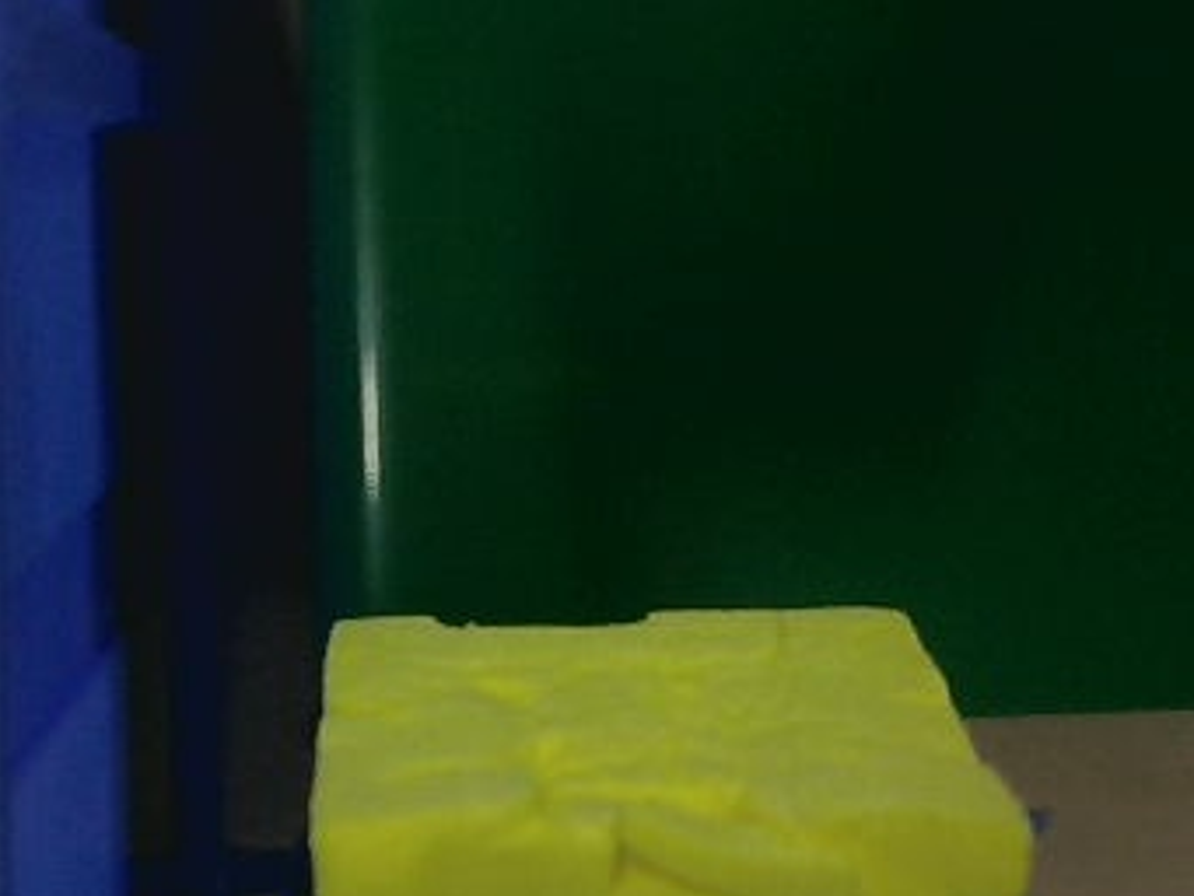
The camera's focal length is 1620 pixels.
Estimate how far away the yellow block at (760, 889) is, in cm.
12.9
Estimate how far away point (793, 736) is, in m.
0.142
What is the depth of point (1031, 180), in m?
0.265
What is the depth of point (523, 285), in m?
0.265
